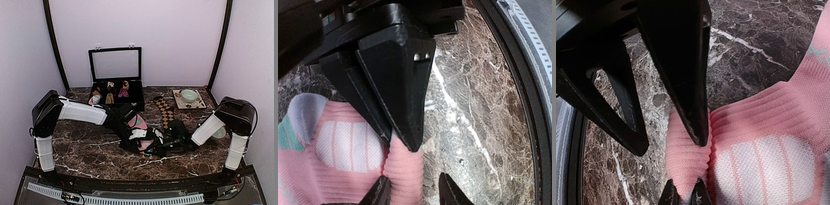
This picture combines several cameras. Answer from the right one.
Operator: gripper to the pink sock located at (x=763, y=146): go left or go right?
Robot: Right
